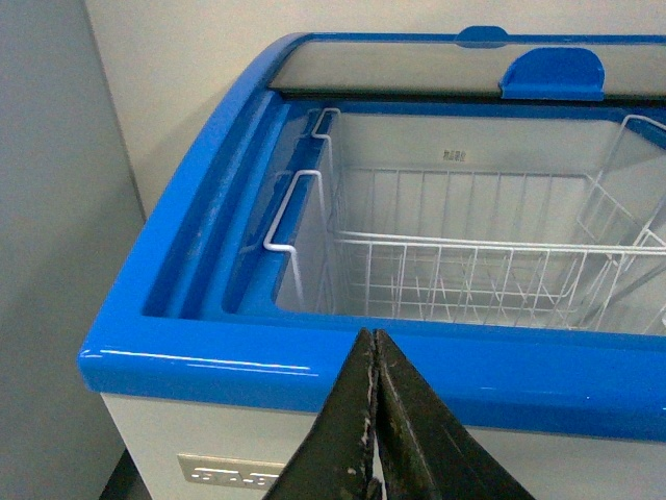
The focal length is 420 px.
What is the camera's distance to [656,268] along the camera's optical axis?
496 millimetres

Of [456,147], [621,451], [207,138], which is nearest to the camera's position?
[621,451]

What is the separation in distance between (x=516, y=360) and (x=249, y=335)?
10.9 cm

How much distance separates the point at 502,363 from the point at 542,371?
0.050 feet

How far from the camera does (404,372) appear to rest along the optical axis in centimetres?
8.2

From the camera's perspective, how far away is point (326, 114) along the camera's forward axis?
54.5 centimetres

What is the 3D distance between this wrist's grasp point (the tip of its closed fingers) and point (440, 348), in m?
0.076

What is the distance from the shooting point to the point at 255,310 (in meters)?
0.232

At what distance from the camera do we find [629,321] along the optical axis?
0.529 m

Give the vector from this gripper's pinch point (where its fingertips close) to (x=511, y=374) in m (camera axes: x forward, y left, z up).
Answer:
(0.057, -0.060, -0.024)

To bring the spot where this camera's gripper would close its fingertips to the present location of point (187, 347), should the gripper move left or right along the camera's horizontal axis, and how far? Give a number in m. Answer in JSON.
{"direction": "left", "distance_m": 0.069}

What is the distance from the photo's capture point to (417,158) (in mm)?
656

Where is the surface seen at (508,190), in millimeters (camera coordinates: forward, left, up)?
(672, -285, 107)

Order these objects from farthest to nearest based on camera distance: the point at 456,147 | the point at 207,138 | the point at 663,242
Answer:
the point at 456,147 → the point at 663,242 → the point at 207,138

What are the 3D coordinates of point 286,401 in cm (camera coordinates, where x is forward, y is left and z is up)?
(17.1, 1.9, -6.0)

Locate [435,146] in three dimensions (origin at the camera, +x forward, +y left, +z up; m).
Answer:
(0.642, -0.159, 0.170)

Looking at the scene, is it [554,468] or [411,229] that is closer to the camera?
[554,468]

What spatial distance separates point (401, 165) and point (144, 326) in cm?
54.9

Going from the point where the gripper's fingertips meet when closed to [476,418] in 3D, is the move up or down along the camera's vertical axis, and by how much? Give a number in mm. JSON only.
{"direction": "down", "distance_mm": 42}

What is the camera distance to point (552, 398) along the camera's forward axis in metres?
0.154

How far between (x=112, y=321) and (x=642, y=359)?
0.221m

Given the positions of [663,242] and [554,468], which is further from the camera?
[663,242]

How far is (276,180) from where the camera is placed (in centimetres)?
34.6

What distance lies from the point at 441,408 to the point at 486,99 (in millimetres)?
349

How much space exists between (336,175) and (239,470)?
0.420 m

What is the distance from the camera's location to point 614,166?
1.968ft

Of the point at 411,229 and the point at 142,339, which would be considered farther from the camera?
the point at 411,229
